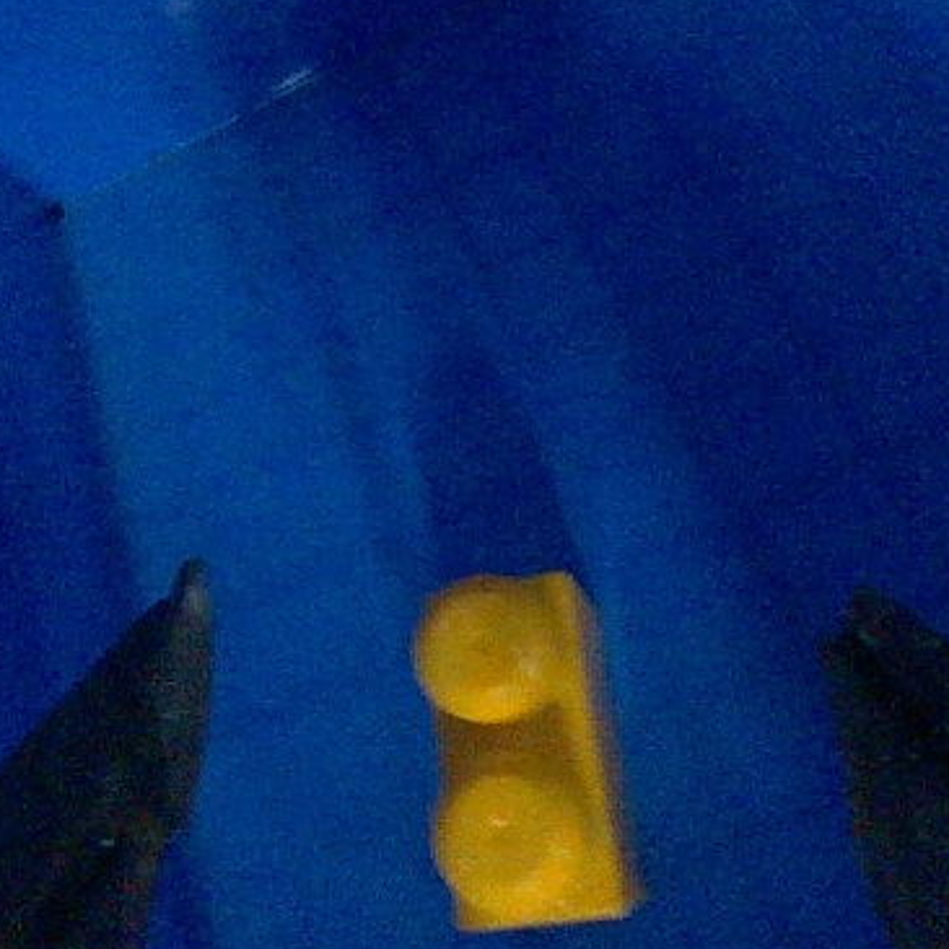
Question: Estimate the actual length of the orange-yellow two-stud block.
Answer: Approx. 6.5 cm.

